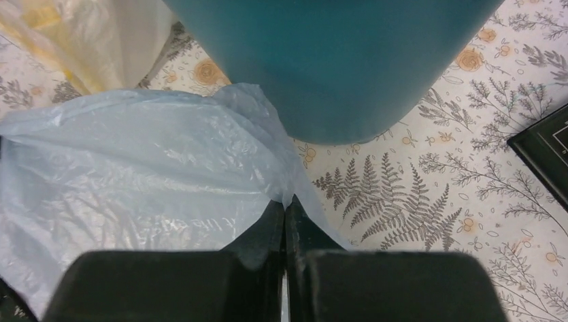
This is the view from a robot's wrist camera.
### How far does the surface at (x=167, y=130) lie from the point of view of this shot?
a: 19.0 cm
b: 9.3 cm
a

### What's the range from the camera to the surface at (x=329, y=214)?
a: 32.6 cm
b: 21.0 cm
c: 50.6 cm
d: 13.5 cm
a

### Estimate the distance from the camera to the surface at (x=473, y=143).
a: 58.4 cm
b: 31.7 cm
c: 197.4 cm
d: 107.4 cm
b

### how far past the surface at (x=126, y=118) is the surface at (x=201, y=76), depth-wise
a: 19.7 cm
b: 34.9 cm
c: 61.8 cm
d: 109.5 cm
a

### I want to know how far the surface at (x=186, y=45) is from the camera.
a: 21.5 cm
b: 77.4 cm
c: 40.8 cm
c

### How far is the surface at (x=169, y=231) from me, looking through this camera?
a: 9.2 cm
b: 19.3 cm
b

